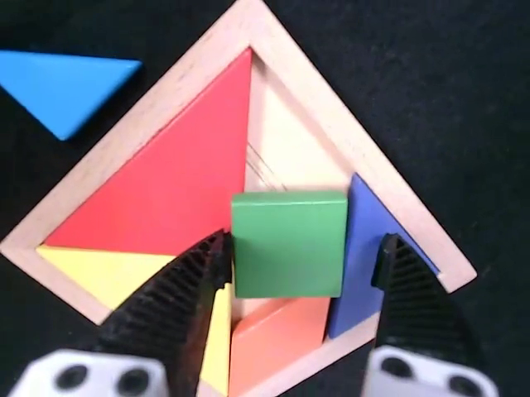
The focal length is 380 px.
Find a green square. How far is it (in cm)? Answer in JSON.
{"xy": [290, 233], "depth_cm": 12.4}
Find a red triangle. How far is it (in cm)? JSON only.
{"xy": [168, 198], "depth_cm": 12.6}
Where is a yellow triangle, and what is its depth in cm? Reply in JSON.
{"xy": [111, 276], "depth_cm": 13.9}
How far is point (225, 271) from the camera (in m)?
0.120
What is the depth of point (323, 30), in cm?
11.3
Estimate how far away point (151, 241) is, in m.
0.133
